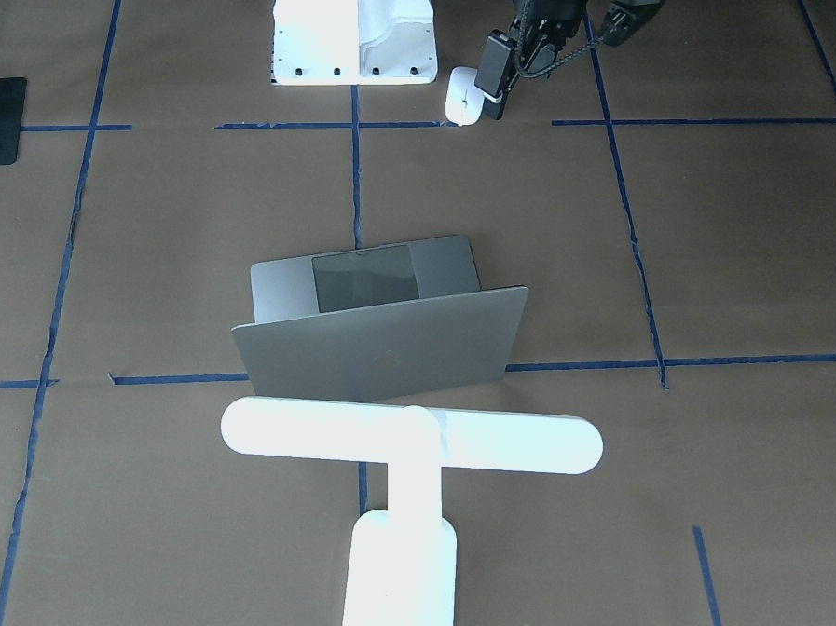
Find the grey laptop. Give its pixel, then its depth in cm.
(402, 320), 66.5 cm
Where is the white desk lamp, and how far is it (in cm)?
(402, 563), 42.2 cm
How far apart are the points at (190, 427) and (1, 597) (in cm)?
26.3
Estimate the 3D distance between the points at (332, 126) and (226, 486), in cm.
55.1
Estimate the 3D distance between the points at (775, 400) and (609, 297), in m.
0.250
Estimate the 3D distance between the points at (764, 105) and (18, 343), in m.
1.179
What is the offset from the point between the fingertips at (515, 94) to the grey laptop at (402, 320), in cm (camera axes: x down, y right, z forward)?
24.4, -12.3, -3.1
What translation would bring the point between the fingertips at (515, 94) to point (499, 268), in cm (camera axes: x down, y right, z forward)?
17.9, 1.3, 21.2
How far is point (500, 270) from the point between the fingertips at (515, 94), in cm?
27.9
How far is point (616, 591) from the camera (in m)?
0.745
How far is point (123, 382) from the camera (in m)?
0.817
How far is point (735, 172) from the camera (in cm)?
99.6
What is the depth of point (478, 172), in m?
0.972
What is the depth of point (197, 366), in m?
0.832
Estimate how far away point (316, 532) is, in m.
0.755
